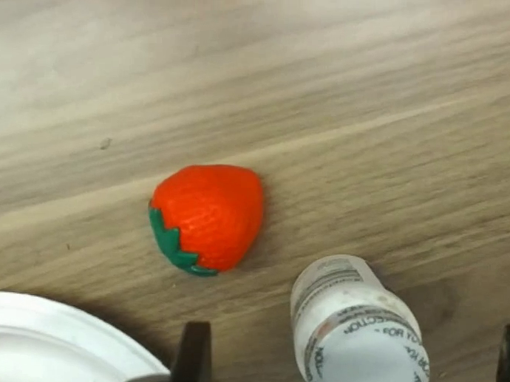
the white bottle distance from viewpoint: 17.4 centimeters
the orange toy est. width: 4.6 centimeters
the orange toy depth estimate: 21.0 centimeters
